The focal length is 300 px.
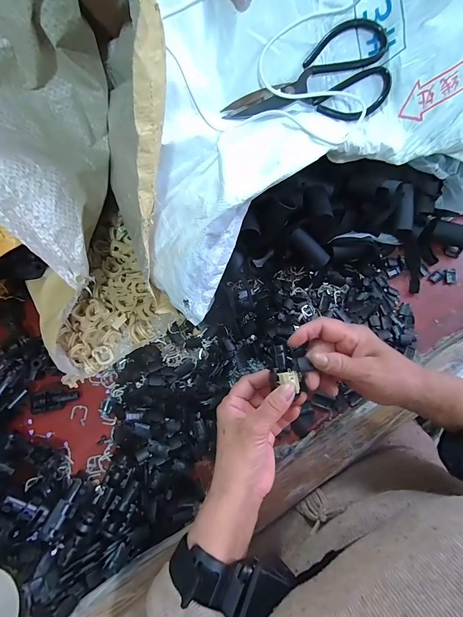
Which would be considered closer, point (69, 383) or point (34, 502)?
point (34, 502)

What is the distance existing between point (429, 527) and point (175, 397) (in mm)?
260

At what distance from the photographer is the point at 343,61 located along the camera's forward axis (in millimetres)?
364

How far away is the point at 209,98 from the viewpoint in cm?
36.0

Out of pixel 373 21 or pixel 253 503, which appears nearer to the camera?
pixel 253 503

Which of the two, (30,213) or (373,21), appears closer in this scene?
(30,213)

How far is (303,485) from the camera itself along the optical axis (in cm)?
33.1

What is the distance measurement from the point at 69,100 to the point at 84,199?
0.10 metres

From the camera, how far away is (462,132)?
34.4 cm

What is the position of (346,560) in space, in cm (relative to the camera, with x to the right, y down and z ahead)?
(8.1, 17.7, 20.8)

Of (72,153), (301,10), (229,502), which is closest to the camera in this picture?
(229,502)

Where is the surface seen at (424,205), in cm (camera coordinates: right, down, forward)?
(26.2, -13.9, 40.2)

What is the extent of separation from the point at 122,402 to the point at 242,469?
0.617 feet

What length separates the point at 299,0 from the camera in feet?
1.10

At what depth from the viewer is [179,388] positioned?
368 millimetres

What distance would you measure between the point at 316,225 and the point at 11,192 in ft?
1.04

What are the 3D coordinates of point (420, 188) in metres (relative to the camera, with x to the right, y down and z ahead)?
(0.250, -0.159, 0.391)

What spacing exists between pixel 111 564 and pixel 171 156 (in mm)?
444

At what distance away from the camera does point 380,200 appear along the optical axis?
14.88 inches

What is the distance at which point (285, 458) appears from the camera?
1.138ft

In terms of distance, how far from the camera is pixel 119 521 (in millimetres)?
315

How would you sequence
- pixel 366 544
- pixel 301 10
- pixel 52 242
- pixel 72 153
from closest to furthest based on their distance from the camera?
pixel 366 544 < pixel 52 242 < pixel 72 153 < pixel 301 10
